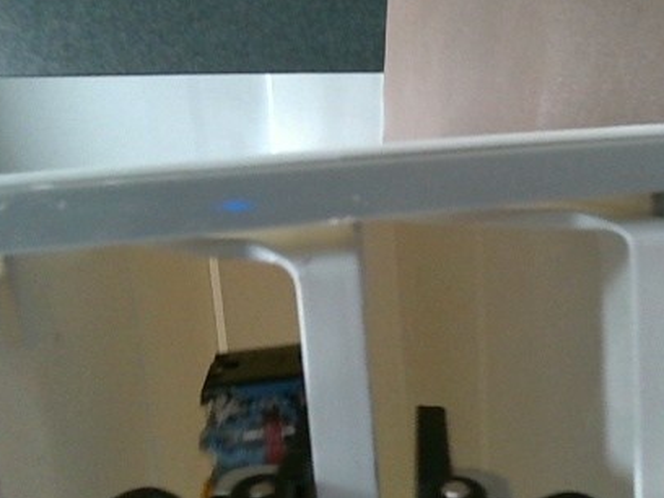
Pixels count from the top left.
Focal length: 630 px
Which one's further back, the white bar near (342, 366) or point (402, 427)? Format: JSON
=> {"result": "point (402, 427)"}
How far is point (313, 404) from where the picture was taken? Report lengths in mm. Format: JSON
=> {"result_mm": 120}
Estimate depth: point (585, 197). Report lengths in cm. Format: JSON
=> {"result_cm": 11.6}
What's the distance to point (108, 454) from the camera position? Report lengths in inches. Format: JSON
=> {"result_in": 7.0}
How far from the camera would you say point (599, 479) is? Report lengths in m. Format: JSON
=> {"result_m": 0.159}
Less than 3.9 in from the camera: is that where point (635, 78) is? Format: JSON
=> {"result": false}
